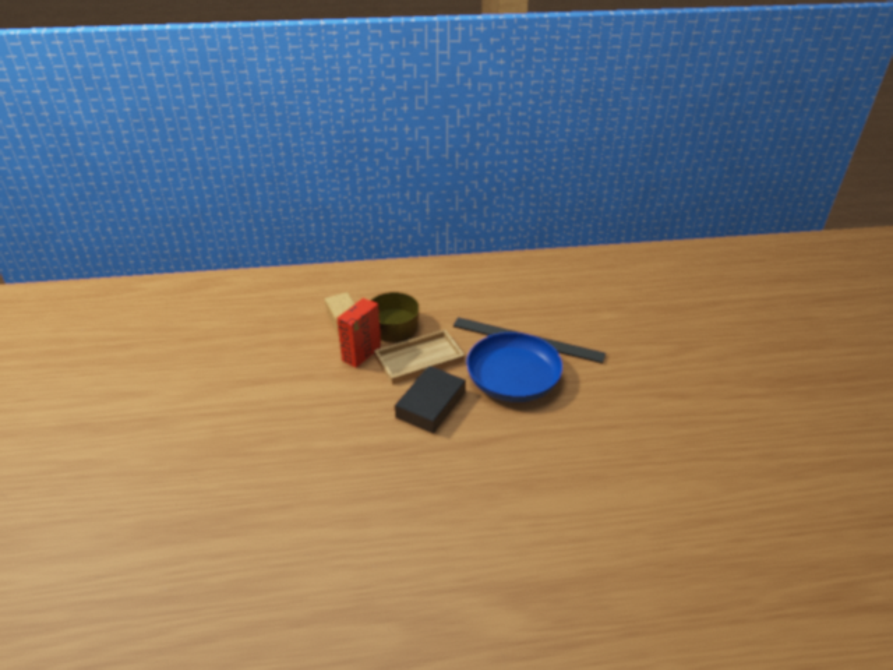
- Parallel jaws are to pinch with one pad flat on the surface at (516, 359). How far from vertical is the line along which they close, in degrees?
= 0
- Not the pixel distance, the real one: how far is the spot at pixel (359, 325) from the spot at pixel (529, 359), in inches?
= 8
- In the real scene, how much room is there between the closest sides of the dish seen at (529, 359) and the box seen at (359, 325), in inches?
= 4
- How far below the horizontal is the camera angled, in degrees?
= 39
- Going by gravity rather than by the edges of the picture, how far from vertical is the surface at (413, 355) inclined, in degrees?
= 89
